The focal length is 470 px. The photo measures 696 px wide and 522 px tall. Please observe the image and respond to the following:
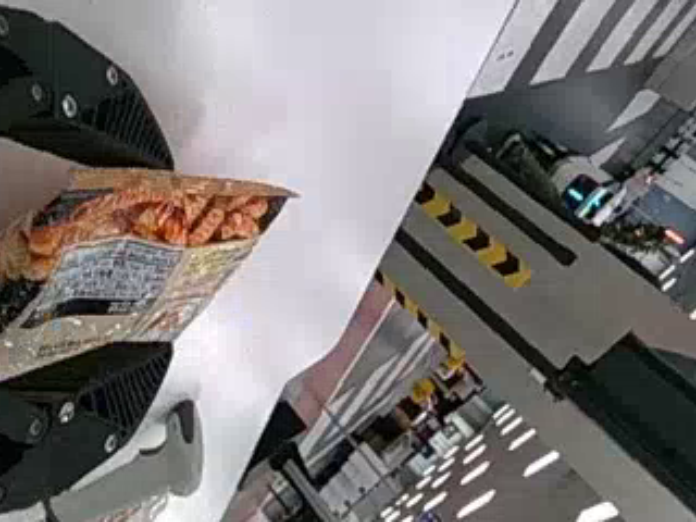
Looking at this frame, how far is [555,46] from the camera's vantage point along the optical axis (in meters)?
2.686

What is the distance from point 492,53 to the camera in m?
2.206

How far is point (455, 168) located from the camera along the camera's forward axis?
2.375 m

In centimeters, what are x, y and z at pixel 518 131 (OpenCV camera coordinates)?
(119.5, -91.1, 334.5)

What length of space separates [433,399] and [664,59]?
26.857ft

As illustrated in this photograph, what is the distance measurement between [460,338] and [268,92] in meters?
2.513

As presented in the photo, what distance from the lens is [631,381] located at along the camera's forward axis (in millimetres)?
1448

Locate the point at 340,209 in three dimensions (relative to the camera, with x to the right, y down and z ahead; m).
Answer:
(-0.008, -0.051, 0.471)

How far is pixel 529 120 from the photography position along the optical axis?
3370 millimetres

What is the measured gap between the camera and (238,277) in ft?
1.411

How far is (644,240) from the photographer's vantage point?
366.92 inches

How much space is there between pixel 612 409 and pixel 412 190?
1.285 m

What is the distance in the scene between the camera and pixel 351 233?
0.530 meters

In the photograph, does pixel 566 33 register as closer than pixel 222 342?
No

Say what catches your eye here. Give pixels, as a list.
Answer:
- bag [118, 255]

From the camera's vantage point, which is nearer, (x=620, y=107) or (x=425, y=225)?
(x=425, y=225)

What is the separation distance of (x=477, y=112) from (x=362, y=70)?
2.432 meters
